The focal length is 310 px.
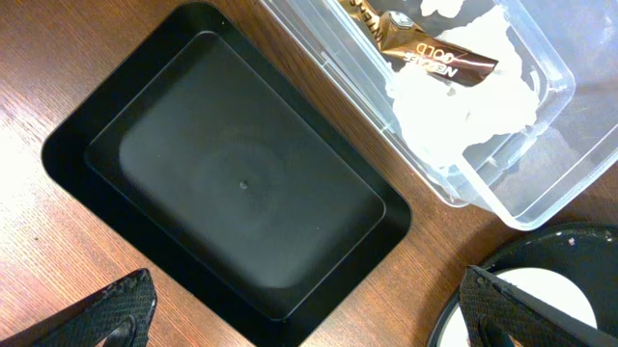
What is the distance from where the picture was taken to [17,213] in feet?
0.913

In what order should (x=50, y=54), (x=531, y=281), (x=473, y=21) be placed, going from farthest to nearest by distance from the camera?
(x=531, y=281) > (x=473, y=21) > (x=50, y=54)

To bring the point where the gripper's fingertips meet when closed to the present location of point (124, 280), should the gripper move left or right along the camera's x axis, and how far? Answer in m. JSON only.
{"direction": "left", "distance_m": 0.048}

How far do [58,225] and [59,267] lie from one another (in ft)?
0.132

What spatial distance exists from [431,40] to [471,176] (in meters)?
0.129

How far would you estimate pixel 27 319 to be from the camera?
0.944ft

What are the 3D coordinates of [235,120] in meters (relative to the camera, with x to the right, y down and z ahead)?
(-0.070, -0.050, 0.293)

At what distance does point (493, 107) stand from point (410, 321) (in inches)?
9.43

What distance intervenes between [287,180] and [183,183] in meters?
0.097

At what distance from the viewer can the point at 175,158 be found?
0.289 meters

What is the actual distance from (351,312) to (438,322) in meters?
0.095

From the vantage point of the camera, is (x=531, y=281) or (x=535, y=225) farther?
(x=531, y=281)

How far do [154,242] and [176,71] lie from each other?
0.156 meters

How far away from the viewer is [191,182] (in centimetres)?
29.4

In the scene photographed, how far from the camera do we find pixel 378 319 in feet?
1.096

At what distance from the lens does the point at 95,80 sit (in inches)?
10.86

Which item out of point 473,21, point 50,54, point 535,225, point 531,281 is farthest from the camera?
point 531,281

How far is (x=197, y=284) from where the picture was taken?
284mm

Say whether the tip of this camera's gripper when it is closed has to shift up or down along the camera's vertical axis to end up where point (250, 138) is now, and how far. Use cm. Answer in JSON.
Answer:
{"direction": "up", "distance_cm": 6.8}

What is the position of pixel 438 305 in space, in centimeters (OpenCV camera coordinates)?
(14.1, 14.3, 34.2)

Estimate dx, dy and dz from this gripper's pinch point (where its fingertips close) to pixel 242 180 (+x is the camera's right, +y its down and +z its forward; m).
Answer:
(-0.063, -0.028, 0.204)

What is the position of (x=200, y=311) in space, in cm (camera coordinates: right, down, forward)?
(-10.8, 13.6, 30.8)

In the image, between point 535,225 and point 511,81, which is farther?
point 511,81

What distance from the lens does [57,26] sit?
0.880ft

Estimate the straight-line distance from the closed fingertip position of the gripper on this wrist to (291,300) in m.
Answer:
0.242

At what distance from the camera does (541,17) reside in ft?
0.991
